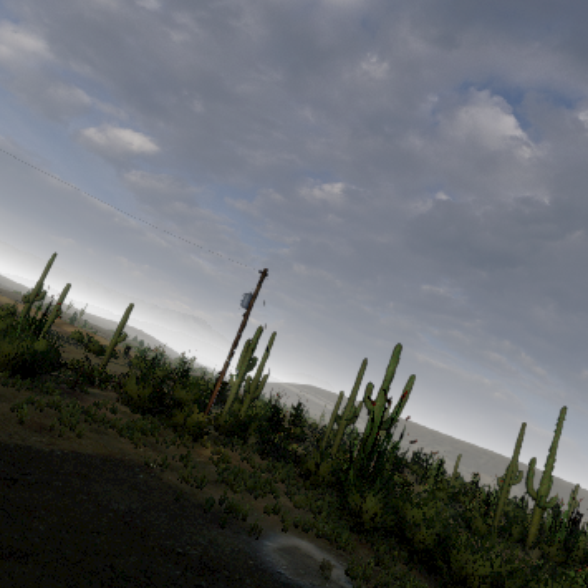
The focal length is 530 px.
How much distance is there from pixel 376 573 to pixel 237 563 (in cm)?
589

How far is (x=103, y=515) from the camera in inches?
383

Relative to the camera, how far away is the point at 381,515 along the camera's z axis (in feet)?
62.6

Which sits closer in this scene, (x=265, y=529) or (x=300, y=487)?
(x=265, y=529)

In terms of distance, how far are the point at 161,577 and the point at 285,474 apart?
621 inches

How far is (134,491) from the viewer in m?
12.5

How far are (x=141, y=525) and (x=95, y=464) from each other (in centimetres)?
376

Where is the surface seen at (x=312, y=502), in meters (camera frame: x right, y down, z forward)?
(0.66, 7.69, 20.44)

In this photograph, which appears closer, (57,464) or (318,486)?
(57,464)

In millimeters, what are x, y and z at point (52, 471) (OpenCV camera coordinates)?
(-4972, 3607, 11132)

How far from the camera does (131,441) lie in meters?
18.1

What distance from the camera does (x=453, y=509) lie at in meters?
44.6

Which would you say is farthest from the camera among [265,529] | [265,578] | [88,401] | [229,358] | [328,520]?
[229,358]

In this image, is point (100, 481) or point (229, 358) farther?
point (229, 358)

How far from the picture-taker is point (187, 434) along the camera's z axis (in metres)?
22.0

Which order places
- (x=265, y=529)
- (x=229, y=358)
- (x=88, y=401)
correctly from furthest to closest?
(x=229, y=358) > (x=88, y=401) > (x=265, y=529)

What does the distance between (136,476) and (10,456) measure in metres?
3.80

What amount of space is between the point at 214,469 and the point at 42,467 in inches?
363

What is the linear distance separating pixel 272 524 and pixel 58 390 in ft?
32.5

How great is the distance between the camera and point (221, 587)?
29.6ft

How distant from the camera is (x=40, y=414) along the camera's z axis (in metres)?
15.9

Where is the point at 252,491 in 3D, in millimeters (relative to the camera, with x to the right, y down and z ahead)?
(-1371, 6385, 17893)

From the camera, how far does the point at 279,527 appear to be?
1516cm
